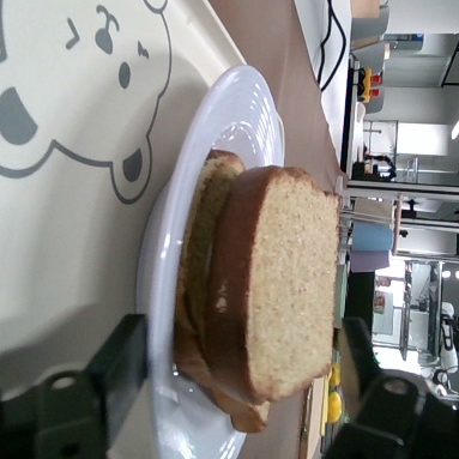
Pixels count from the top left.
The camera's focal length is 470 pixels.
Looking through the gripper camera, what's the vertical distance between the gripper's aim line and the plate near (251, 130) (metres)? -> Moving 0.080 m up aligns it.
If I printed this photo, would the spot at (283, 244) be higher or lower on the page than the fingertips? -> In the photo, the spot at (283, 244) appears higher than the fingertips.
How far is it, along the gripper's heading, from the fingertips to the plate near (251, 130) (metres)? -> 0.129 m.
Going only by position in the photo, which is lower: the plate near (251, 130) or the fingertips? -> The fingertips are lower in the photo.
